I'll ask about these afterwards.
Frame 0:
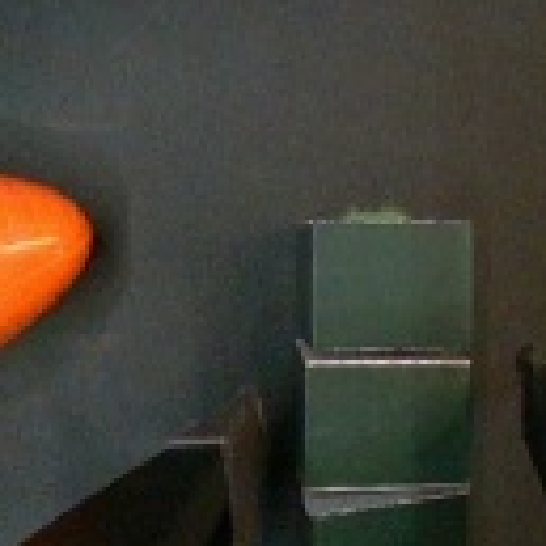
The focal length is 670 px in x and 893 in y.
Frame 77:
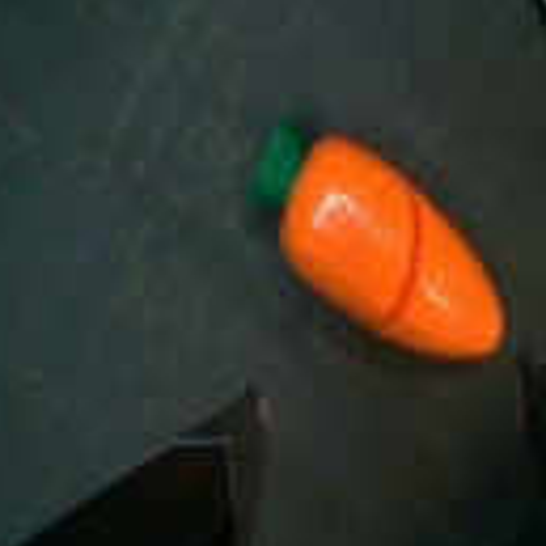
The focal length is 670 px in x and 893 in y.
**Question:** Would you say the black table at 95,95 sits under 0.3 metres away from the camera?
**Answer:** yes

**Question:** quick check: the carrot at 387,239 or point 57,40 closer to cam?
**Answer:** the carrot at 387,239

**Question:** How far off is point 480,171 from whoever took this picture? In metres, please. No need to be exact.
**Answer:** 0.21 metres

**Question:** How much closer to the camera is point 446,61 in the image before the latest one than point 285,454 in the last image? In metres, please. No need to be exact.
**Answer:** 0.06 metres

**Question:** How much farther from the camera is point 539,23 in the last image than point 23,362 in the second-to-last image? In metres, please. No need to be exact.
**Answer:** 0.03 metres

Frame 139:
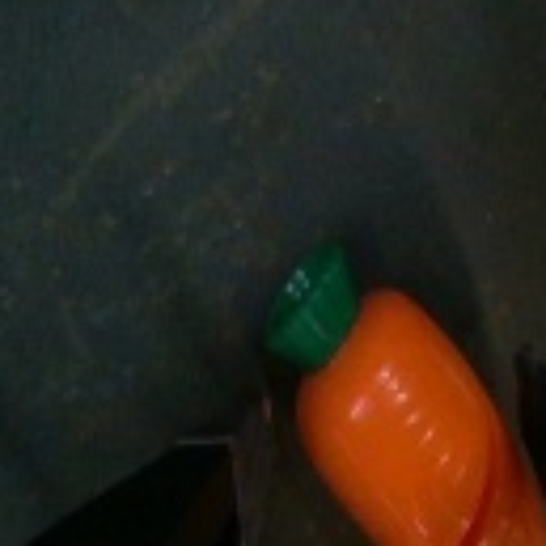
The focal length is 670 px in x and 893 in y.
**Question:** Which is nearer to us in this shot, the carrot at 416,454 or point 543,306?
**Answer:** the carrot at 416,454

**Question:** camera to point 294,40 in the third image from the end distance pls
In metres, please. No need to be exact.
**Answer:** 0.17 metres

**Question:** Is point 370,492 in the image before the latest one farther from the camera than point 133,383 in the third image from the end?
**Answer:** yes

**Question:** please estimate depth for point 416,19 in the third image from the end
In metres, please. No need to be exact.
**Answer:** 0.17 metres

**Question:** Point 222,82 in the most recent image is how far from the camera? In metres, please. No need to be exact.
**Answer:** 0.15 metres

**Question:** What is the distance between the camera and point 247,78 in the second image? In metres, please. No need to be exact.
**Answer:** 0.21 metres

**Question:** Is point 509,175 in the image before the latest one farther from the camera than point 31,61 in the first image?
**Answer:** yes

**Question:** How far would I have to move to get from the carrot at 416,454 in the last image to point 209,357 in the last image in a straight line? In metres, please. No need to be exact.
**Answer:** 0.05 metres

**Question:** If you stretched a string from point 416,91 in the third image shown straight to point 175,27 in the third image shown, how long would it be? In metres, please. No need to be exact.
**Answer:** 0.05 metres

